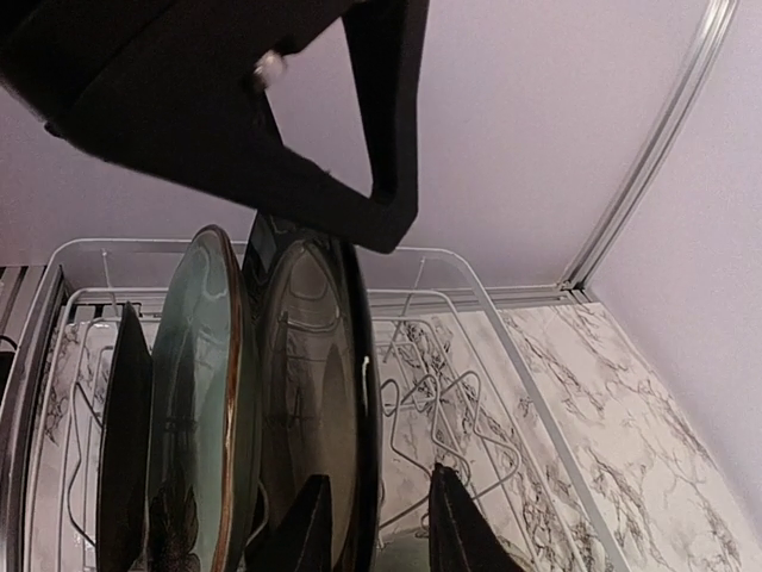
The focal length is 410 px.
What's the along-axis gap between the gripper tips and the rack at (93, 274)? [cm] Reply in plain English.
The axial distance from the jaws to the rack at (93, 274) is 27.2 cm.
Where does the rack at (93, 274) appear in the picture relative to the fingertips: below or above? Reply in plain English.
In the picture, the rack at (93, 274) is above the fingertips.
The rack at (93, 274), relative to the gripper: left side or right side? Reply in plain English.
The lateral correction needed for the rack at (93, 274) is to the left.
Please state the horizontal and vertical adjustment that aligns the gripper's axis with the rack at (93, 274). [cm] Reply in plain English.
The sideways and vertical offset from the gripper's axis to the rack at (93, 274) is 29.1 cm left and 6.4 cm down.
